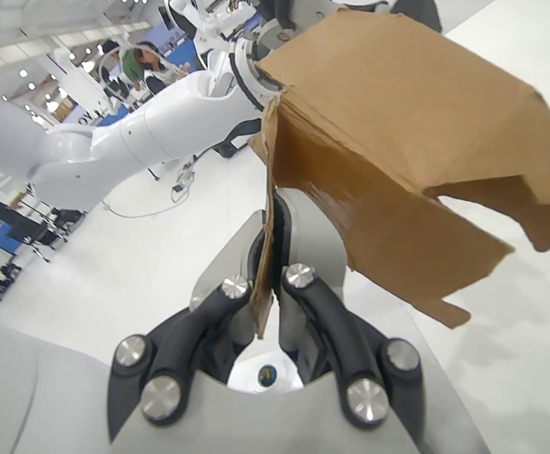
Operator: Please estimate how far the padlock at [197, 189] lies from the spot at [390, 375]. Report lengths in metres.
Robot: I can't see the padlock here.
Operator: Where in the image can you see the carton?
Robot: [405, 106]
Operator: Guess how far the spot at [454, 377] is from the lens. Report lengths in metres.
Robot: It's 0.250 meters away.
